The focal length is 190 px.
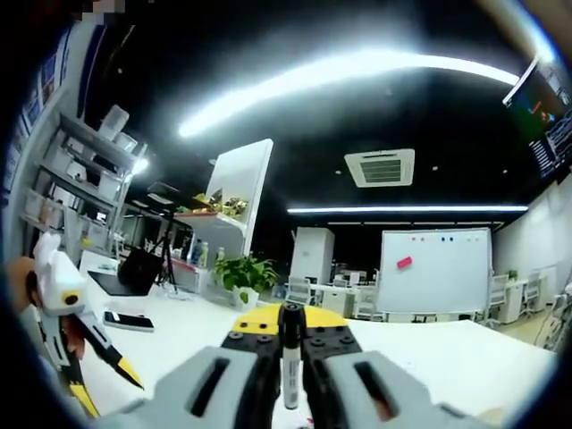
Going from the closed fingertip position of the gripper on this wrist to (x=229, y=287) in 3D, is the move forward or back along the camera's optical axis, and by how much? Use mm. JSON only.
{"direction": "forward", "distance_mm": 781}

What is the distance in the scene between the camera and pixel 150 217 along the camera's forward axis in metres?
5.339

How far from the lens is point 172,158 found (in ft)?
10.342

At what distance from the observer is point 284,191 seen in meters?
3.938

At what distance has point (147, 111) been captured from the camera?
196.9cm

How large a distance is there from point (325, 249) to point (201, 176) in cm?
383.4

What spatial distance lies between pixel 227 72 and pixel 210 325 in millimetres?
2226

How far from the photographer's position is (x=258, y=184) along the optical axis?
1464 millimetres

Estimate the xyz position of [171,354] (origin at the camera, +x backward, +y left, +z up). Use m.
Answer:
(-0.280, 0.291, -0.330)

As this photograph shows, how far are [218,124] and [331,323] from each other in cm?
281.0

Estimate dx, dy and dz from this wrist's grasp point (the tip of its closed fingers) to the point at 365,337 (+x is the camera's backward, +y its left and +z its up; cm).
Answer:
(-50.9, -29.6, -46.6)

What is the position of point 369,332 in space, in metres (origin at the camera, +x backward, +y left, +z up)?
(-0.706, -0.354, -0.547)

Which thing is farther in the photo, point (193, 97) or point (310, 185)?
point (310, 185)

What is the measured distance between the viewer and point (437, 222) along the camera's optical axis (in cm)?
383.1

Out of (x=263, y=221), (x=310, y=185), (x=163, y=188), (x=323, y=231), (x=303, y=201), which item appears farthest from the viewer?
(x=323, y=231)

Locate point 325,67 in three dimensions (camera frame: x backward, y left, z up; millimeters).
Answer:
(-1267, -281, 1300)

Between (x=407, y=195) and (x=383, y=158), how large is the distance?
1491 millimetres

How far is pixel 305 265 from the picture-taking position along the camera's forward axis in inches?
209.31

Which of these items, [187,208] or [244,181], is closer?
[187,208]

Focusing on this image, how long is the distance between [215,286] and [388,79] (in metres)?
2.234

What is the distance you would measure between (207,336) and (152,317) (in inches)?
8.42

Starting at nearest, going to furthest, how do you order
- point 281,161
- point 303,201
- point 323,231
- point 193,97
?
point 193,97 < point 281,161 < point 303,201 < point 323,231

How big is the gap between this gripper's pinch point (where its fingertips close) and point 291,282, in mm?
3458

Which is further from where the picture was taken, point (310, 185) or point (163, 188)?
point (310, 185)

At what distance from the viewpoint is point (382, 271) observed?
3.830 feet

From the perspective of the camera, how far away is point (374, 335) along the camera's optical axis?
25.78 inches

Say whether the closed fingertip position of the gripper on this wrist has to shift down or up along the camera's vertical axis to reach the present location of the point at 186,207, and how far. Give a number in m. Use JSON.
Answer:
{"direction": "up", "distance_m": 0.109}
